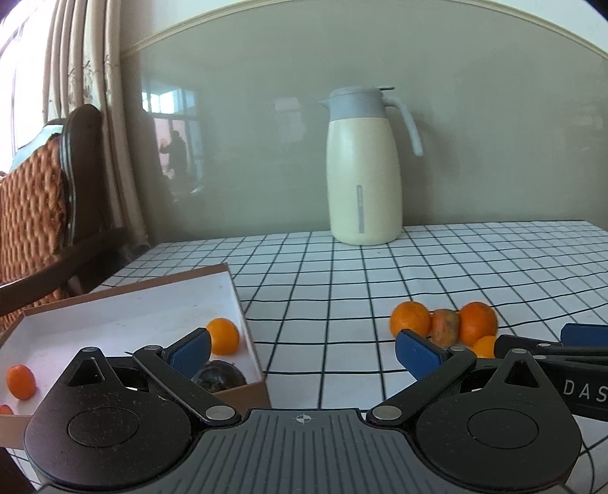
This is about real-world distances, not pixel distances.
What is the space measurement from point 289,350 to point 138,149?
2.139 ft

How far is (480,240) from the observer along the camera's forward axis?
44.5 cm

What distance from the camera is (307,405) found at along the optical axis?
188 millimetres

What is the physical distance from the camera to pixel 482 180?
1.713 ft

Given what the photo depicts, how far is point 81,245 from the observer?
1.496 feet

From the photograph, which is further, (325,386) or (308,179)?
(308,179)

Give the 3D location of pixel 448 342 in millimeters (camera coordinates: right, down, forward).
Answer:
(121, 68, 210)

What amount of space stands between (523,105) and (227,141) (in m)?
0.699

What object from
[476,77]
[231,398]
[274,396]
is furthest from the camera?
[476,77]

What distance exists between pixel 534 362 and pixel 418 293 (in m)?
0.250

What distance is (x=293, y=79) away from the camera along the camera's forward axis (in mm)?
504

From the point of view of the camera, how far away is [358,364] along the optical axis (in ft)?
0.733

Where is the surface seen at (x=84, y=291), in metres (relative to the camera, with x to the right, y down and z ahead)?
(-0.474, 0.063, 0.477)

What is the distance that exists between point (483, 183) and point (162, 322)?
65.8 cm

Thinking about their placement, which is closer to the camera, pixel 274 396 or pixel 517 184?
pixel 274 396

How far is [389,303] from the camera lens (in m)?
0.305

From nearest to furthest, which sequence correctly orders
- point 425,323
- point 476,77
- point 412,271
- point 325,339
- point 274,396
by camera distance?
point 274,396 → point 425,323 → point 325,339 → point 412,271 → point 476,77

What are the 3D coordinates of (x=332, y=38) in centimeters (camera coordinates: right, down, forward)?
(6.0, -47.1, 45.9)

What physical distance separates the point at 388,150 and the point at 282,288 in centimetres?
28.3

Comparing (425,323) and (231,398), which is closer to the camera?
(231,398)

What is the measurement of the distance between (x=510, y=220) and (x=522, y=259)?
0.255 metres

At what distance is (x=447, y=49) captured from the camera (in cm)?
42.7

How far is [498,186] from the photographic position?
20.45 inches
